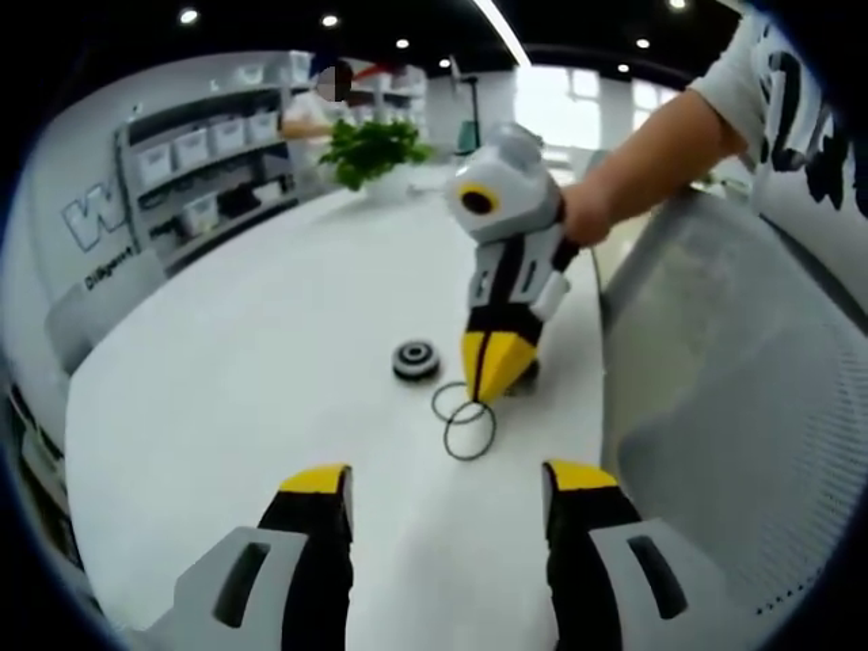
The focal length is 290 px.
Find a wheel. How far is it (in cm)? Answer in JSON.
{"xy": [417, 360], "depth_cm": 24.7}
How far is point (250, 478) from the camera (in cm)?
17.5
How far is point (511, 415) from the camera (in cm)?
21.7
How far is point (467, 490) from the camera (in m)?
0.171
